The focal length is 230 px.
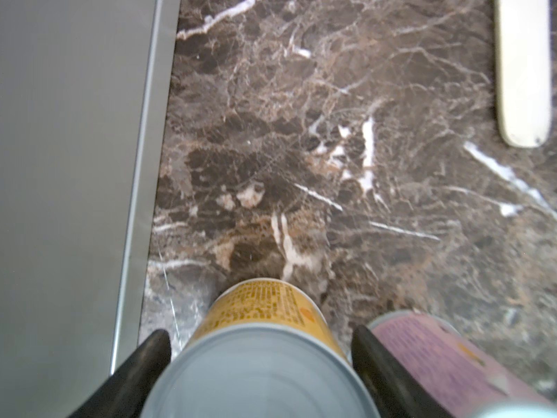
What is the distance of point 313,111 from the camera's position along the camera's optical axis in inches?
5.41

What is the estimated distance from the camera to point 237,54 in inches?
5.33

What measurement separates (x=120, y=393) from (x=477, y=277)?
17.5cm

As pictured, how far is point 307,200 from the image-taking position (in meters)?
0.14

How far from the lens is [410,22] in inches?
5.45

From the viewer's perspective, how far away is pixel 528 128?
0.14m

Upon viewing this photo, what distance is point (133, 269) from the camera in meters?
0.12

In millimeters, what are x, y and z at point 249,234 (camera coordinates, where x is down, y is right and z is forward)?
(14, -18, 137)

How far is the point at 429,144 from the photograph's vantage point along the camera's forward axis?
0.14 meters

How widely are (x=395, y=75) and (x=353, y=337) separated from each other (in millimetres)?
132

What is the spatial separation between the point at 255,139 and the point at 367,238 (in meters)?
0.08

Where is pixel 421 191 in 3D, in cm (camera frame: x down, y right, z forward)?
(-1.0, 8.0, 14.0)

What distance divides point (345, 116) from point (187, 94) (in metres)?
0.09

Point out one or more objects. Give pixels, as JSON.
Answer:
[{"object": "yellow tin", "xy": [262, 307]}]

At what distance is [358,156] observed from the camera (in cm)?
13.9
